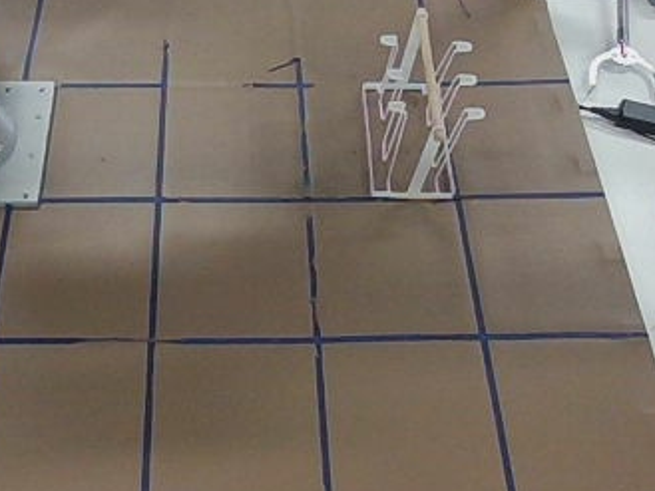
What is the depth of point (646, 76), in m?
1.392
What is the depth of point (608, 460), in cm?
97.5
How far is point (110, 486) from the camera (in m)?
0.964
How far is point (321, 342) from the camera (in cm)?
105.9
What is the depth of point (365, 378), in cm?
103.3
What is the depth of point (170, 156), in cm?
122.7
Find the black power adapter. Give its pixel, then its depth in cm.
(634, 114), 133.5 cm
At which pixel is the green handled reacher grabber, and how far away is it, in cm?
(622, 52), 140.1 cm
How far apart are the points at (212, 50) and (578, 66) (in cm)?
70.8
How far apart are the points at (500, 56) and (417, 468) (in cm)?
76.9
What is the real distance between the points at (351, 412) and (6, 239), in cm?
58.7
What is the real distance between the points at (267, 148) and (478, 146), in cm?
35.4
